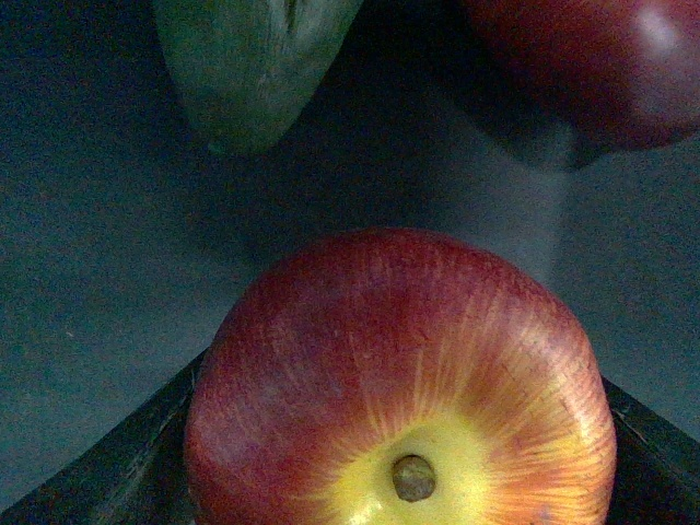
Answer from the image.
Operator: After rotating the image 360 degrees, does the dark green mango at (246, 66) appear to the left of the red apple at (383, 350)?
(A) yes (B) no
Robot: A
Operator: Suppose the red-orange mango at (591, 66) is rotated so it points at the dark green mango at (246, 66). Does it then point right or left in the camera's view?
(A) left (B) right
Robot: A
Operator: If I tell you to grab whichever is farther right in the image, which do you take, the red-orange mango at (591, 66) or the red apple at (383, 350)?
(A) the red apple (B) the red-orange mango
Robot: B
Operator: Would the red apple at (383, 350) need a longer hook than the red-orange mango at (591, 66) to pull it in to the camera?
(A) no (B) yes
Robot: A
